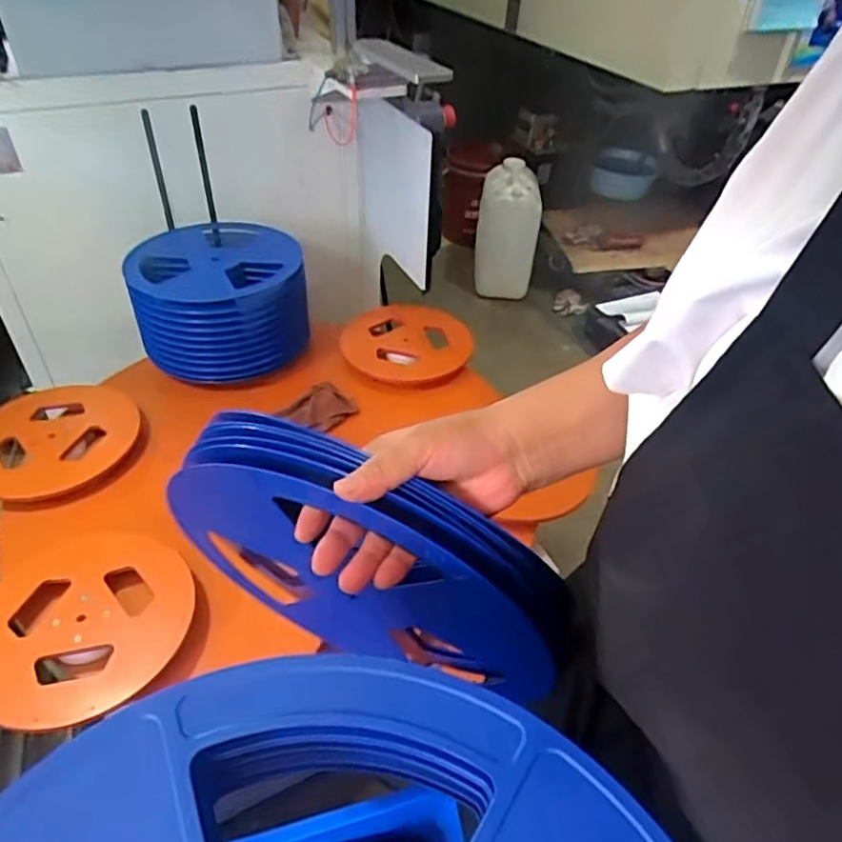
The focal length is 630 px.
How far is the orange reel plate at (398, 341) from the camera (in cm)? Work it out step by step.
Opposite edges: (339, 345), (474, 345)
Physical size: about 27.6 cm
Size in the image = 474 - 339 = 135 px
Distance from the camera = focal length * physical size / size in the image = 630 * 27.6 / 135 = 128.8 cm
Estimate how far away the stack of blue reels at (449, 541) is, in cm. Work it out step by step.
Opposite edges: (173, 474), (562, 659)
Physical size: about 32.3 cm
Size in the image = sqrt((562 - 173)^2 + (659 - 474)^2) = 431 px
Distance from the camera = focal length * physical size / size in the image = 630 * 32.3 / 431 = 47.2 cm
